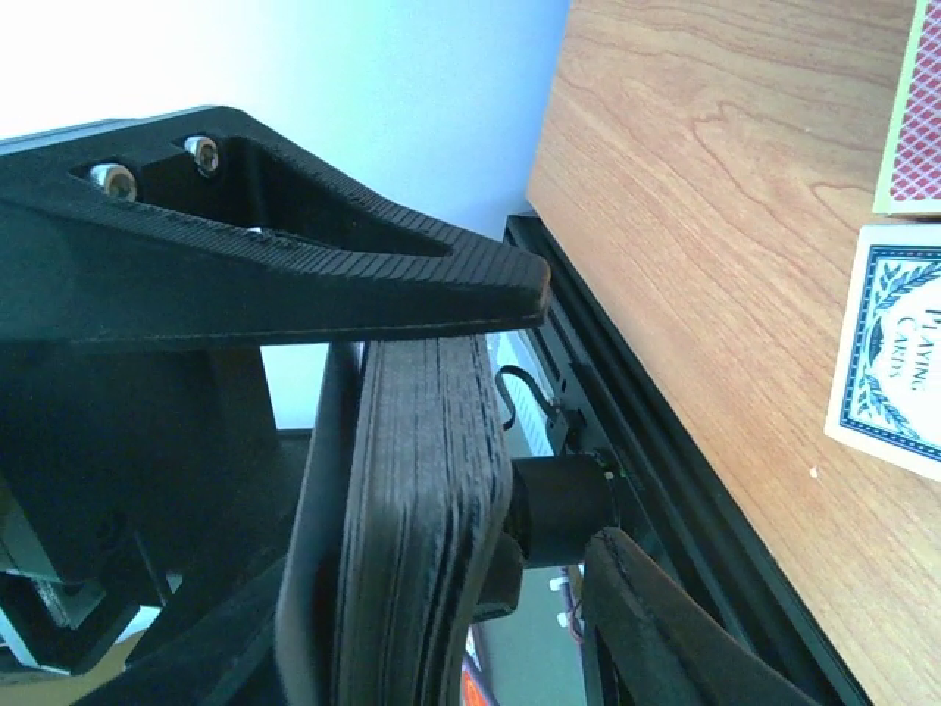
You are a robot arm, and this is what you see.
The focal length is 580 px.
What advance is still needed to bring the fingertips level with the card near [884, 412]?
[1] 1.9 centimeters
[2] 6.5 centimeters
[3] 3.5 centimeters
2

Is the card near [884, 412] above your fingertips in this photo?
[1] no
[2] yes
2

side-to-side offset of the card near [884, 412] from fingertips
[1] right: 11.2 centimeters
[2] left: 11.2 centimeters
1

